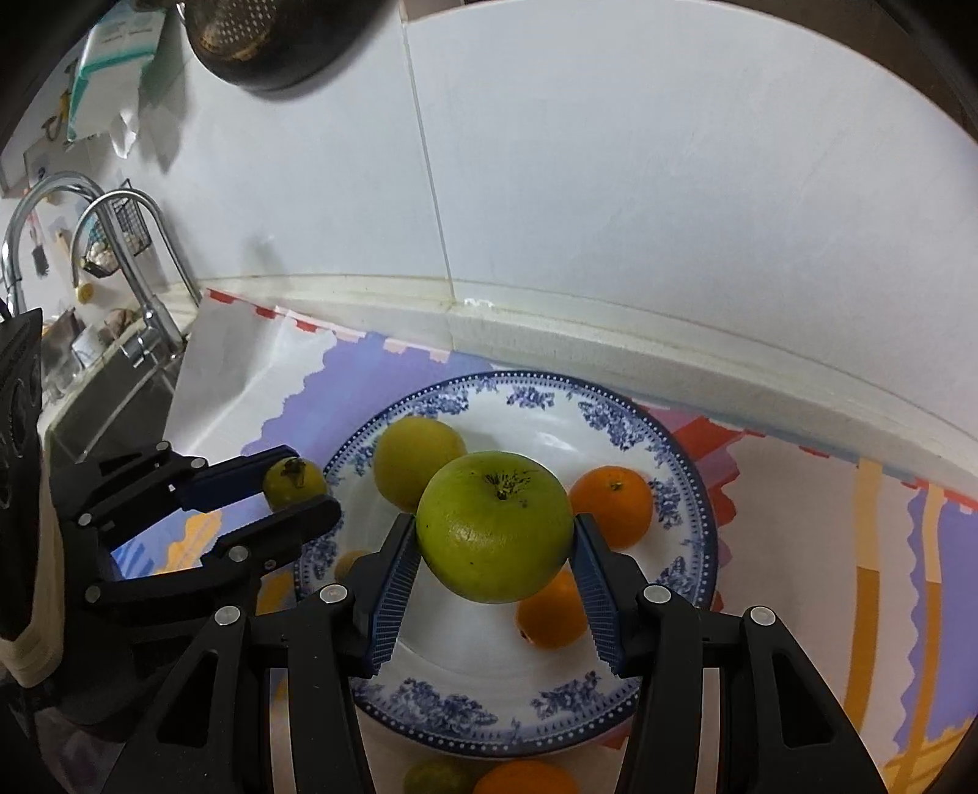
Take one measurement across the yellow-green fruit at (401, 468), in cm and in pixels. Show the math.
Real size ≈ 4.7 cm
Endpoints: (380, 494), (441, 422)
Size in the image = √((441 − 380)² + (494 − 422)²) = 94 px
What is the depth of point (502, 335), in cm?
24.9
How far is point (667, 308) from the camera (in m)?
0.194
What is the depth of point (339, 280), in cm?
29.7
